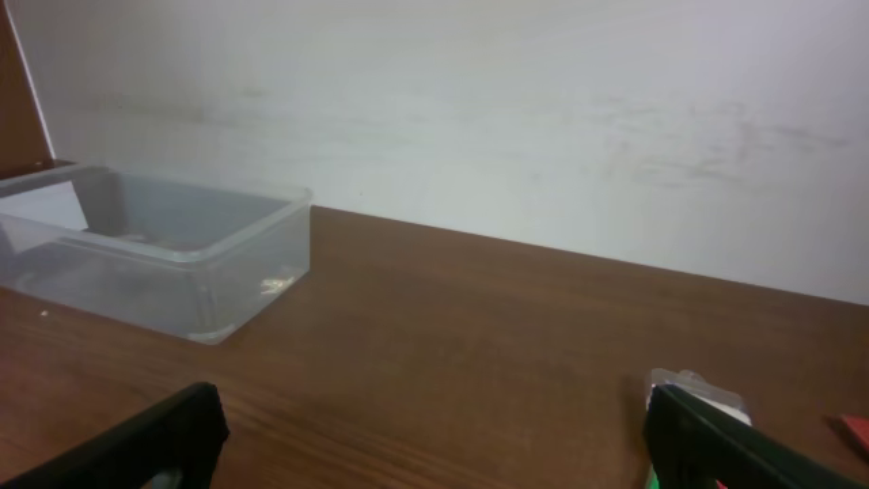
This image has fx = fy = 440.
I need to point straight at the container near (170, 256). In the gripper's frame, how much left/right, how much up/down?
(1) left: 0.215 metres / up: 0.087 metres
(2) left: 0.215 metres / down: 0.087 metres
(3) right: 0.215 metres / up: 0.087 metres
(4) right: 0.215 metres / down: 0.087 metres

2

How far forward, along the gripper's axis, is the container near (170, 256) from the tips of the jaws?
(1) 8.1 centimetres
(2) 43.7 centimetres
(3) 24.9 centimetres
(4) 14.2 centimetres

3

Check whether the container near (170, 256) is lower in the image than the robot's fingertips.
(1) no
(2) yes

1

